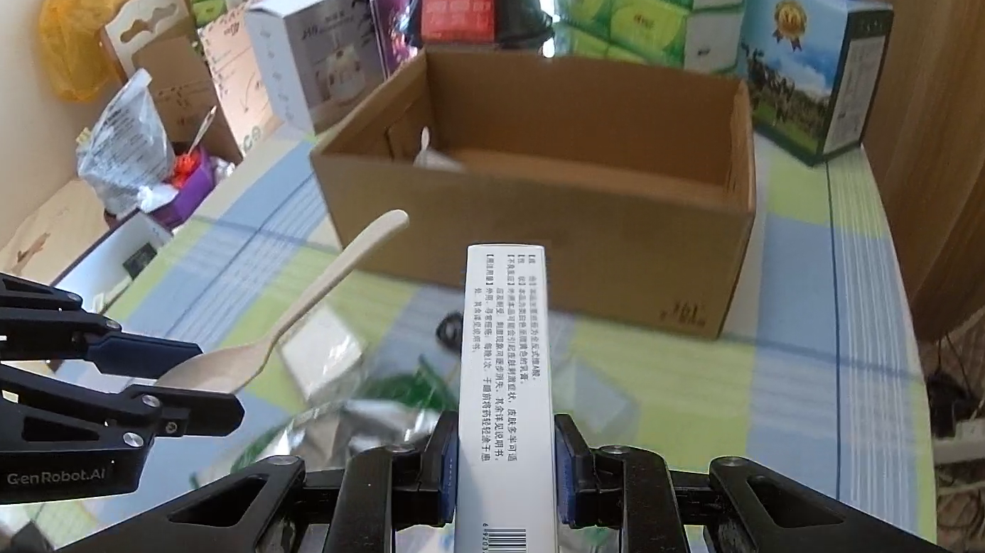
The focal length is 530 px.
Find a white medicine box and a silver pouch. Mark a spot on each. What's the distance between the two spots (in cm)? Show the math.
White medicine box: at (503, 376), depth ≈ 13.6 cm
Silver pouch: at (379, 419), depth ≈ 33.5 cm
Gap across the image ≈ 10.1 cm
Depth gap = 33.5 − 13.6 = 19.9 cm
Straight-line distance = √(gap across the image² + depth gap²) = √(10.1² + 19.9²) = 22.3 cm
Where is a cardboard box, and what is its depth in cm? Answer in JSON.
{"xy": [542, 192], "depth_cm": 34.9}
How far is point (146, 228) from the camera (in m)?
0.92
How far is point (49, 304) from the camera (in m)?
0.16
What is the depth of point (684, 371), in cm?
38.8
